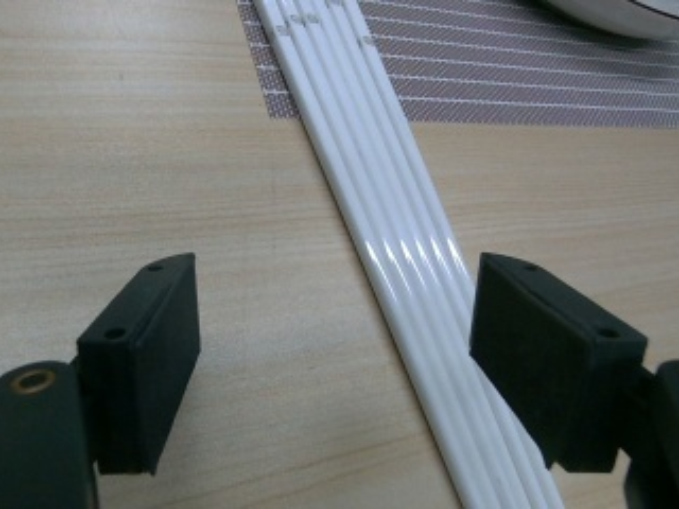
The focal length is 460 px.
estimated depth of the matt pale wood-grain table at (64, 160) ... 0.13 metres
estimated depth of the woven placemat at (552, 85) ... 0.24 metres
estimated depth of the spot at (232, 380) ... 0.11 metres
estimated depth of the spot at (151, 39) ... 0.16 metres
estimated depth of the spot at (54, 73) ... 0.14 metres
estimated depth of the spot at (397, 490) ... 0.12 metres
